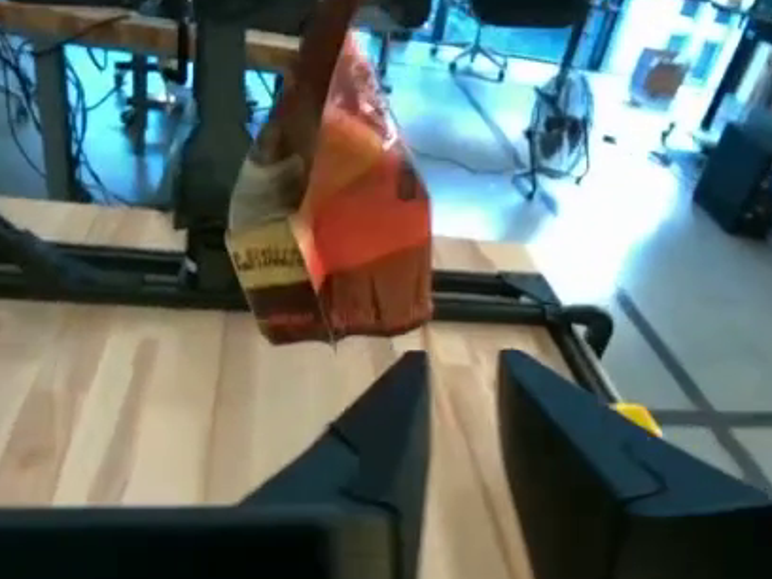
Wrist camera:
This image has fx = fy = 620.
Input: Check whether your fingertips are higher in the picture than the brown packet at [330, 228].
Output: no
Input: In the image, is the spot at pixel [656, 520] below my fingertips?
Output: yes
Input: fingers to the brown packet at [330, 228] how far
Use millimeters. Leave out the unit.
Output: 44
